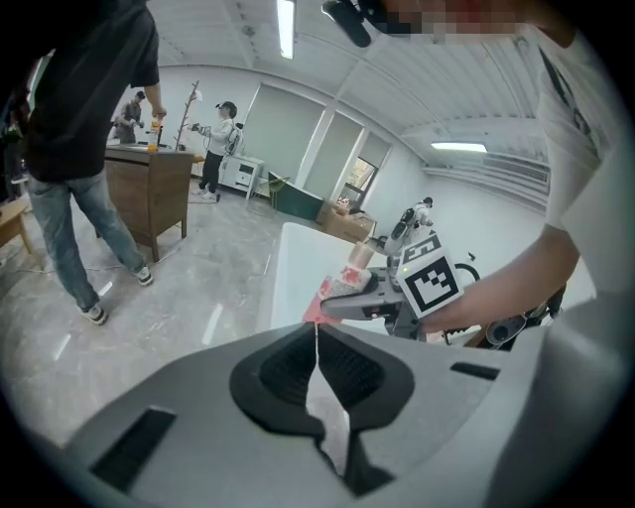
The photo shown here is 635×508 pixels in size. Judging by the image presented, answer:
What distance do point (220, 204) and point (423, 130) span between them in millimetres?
4121

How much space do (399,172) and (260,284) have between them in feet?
14.36

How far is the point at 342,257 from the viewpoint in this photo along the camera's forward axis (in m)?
0.98

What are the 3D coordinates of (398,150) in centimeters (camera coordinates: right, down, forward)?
(214.1, -269.4, 326.7)

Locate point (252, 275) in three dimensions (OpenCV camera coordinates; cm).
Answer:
(-55.9, 20.8, 120.8)

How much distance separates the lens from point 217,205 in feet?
6.70

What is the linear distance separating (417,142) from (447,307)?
461.5cm

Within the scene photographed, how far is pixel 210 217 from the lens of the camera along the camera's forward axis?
1678 mm

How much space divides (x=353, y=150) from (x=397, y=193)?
1746mm

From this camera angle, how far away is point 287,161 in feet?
10.44

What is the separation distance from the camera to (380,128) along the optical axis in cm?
297.1

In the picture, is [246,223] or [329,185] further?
[329,185]

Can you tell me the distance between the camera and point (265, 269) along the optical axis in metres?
1.35

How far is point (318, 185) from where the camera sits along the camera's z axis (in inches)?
141.57

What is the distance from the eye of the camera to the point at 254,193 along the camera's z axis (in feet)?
10.74

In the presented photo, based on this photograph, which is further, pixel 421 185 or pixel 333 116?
pixel 421 185

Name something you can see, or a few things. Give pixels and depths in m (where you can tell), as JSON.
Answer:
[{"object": "bottle", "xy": [347, 281], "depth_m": 0.213}, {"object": "wooden counter", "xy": [149, 193]}]

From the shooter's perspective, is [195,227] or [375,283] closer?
[375,283]
